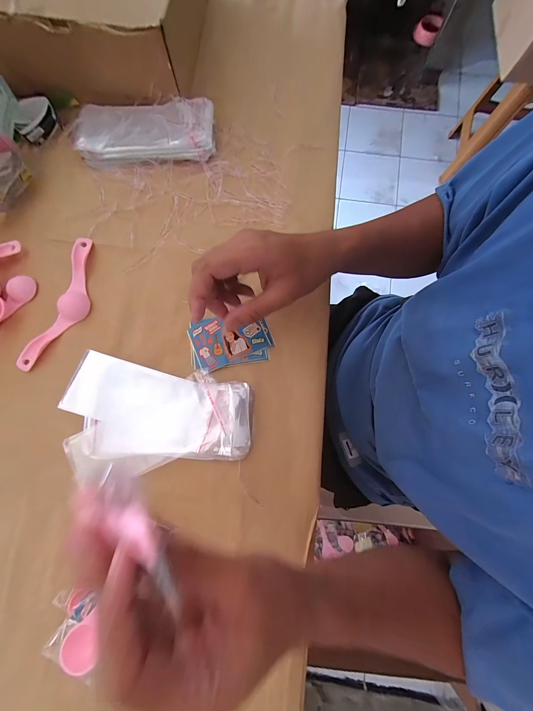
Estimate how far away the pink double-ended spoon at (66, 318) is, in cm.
33.4
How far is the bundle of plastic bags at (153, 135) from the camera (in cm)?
37.1
